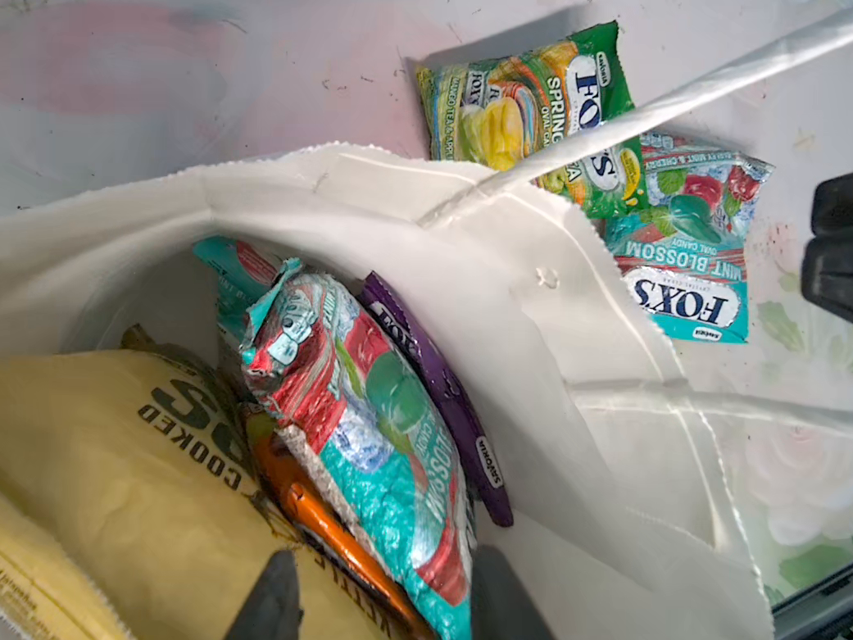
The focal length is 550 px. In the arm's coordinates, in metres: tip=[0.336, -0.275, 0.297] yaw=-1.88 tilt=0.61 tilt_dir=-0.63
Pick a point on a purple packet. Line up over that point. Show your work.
Purple packet: pixel (378, 299)
Where the gripper would land: (315, 450)
Error right in the picture ≈ 0.030 m
Error up in the picture ≈ 0.048 m
Picture right, in the arm's axes = (cos(yaw), sin(yaw)) = (cos(-1.88), sin(-1.88)) = (-0.304, -0.953)
Picture up, in the arm's axes = (-sin(yaw), cos(yaw)) = (0.953, -0.304)
Move = error right · picture right + error up · picture up = 0.030 · (-0.304, -0.953) + 0.048 · (0.953, -0.304) = (0.037, -0.043) m
New position = tip + move = (0.336, -0.275) + (0.037, -0.043) = (0.373, -0.318) m
Length of the move = √(0.037² + (-0.043)²) = 0.057 m
Lined up before the move (within 0.02 m)? 0.057 ≥ 0.02, so no
